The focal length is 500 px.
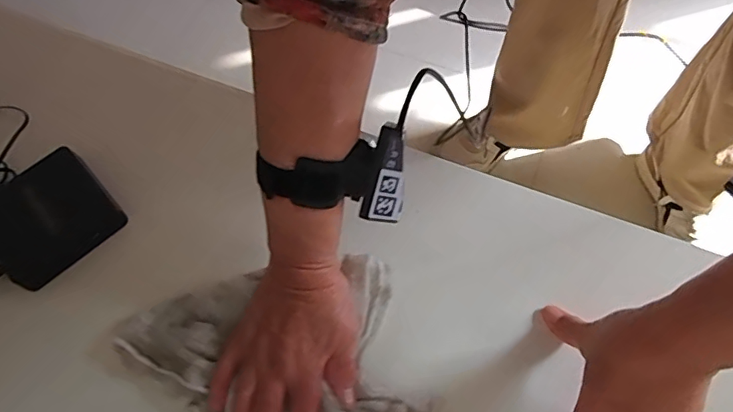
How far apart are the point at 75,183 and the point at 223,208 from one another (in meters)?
0.133

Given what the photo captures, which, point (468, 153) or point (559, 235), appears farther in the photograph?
point (468, 153)

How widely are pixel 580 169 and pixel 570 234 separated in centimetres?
55.9

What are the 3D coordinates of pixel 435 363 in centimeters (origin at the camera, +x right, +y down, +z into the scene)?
(5.6, 12.6, 40.6)

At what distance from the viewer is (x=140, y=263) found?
0.457m

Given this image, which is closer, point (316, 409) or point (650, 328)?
point (650, 328)

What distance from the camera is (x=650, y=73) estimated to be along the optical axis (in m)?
0.877

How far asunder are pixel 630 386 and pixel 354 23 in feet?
0.920

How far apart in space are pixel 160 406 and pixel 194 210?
0.169 metres

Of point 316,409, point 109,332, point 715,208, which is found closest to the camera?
point 316,409

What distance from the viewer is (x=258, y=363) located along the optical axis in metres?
0.375

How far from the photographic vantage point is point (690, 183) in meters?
0.733

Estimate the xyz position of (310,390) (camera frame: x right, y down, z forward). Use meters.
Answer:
(-0.040, 0.134, 0.370)

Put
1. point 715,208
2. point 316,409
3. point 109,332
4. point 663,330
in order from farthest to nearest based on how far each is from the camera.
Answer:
point 715,208 → point 109,332 → point 316,409 → point 663,330

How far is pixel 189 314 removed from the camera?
424 mm

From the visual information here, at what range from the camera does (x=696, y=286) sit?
0.926 ft

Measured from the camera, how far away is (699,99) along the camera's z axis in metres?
0.687

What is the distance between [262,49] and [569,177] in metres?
0.791

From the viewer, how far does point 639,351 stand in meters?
0.308

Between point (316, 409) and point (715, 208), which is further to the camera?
point (715, 208)

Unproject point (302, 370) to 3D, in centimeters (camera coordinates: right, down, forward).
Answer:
(-4.6, 11.9, 37.1)

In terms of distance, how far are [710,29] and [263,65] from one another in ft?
3.563

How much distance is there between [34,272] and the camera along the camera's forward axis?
1.441 ft
